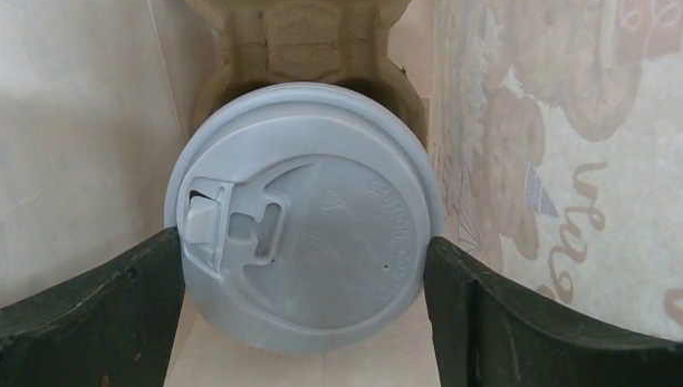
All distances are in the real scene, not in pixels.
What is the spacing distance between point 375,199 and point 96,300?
77 millimetres

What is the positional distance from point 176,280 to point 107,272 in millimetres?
31

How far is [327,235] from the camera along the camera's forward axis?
5.54 inches

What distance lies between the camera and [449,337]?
117 millimetres

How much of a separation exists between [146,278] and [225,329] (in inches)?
1.61

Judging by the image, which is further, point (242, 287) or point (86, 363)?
point (242, 287)

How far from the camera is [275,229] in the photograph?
13.8 cm

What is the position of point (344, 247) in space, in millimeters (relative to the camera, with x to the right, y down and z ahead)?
(1, 16, 142)

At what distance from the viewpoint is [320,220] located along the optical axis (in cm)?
14.0

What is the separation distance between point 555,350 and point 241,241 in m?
0.092

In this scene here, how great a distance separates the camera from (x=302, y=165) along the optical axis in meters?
0.135

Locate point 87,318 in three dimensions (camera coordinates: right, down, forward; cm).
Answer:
(-4.7, 2.3, 8.6)

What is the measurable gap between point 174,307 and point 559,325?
100 mm

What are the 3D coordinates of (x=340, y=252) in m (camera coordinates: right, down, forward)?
(0.000, 0.017, 0.142)

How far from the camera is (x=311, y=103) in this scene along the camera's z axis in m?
0.137

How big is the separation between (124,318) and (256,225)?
0.046 metres

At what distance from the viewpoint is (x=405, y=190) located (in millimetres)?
138

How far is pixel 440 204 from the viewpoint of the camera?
14.6 cm

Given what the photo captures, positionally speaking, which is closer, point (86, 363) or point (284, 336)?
point (86, 363)

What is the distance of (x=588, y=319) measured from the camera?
82 mm
